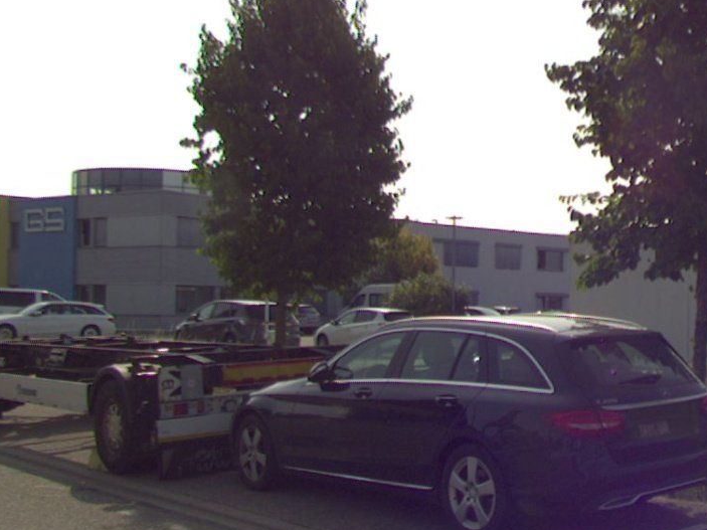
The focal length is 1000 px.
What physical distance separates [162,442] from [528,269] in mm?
64220

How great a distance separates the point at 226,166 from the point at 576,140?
664 centimetres

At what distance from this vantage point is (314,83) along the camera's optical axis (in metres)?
13.2

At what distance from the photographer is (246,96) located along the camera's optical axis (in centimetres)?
1314

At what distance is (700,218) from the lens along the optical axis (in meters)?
7.81

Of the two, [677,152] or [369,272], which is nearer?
[677,152]

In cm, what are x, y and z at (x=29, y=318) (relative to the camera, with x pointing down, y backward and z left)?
(182, -3824, 1088)

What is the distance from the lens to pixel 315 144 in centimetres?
1329

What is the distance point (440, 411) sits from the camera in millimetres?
6966

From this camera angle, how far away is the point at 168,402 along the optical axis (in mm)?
9574

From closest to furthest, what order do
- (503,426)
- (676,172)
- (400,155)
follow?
(503,426)
(676,172)
(400,155)

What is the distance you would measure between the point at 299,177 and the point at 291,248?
100 cm

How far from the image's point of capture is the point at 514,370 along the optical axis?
6.86 m

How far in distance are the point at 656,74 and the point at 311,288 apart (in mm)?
7709

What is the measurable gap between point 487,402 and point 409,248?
826 cm

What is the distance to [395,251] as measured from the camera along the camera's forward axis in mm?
14659

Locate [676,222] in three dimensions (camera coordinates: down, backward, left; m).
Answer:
(-0.35, -8.15, -2.71)

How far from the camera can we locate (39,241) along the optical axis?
2299 inches

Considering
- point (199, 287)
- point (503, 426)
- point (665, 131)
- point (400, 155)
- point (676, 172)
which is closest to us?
point (503, 426)

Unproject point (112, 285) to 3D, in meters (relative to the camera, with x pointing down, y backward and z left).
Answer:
(1.02, -54.57, 11.75)

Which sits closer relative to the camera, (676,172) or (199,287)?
(676,172)

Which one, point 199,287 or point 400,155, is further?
point 199,287

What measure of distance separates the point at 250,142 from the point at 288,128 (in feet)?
1.61
